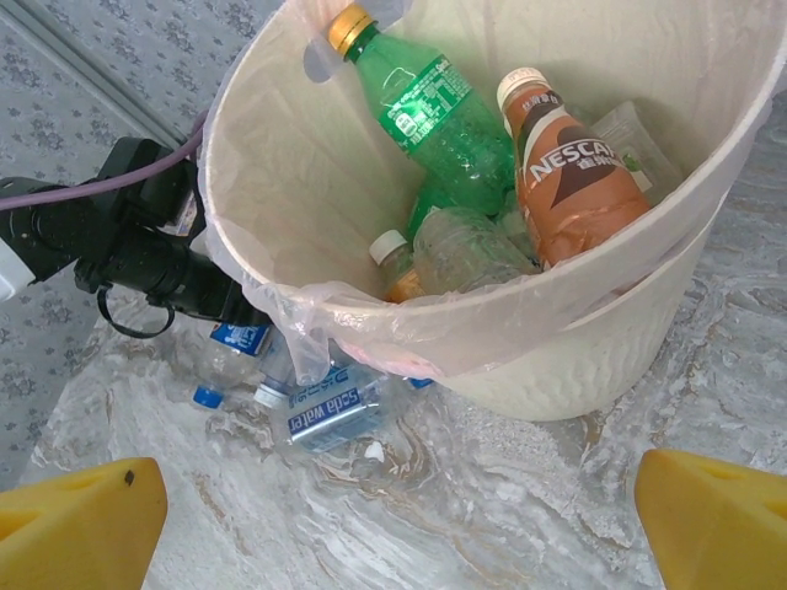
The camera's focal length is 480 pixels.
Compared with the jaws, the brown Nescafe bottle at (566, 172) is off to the right.
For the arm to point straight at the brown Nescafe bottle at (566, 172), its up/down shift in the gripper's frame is 1.0 inches up.
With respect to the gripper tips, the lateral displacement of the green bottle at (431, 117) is 0.9 inches right.
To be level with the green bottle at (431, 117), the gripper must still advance 9.7 inches.
